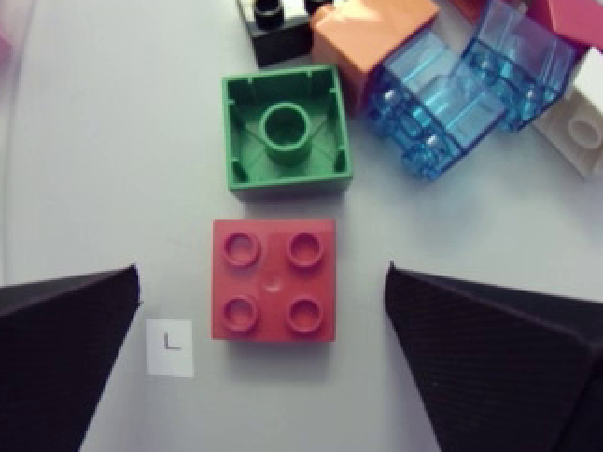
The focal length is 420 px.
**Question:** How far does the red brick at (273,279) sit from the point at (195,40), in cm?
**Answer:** 8.8 cm

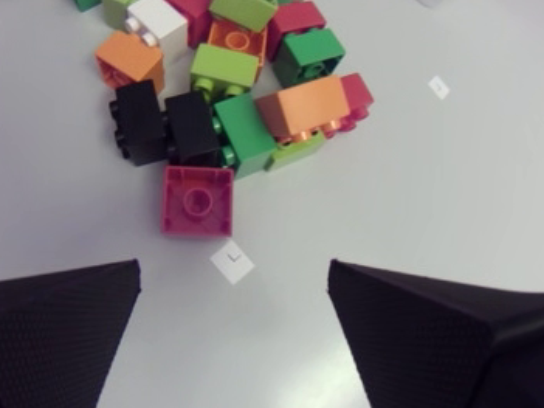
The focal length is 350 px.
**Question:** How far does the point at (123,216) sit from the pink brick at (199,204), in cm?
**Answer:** 4.2 cm

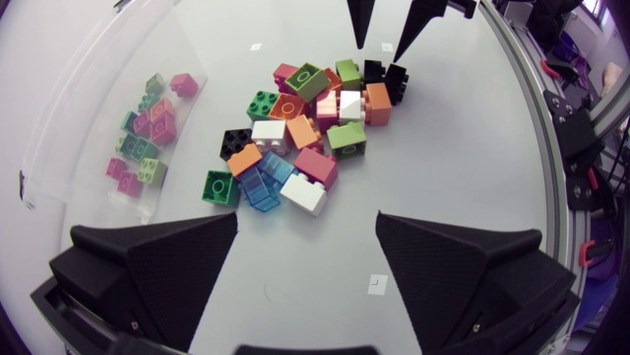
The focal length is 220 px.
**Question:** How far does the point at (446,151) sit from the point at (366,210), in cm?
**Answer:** 10.5 cm

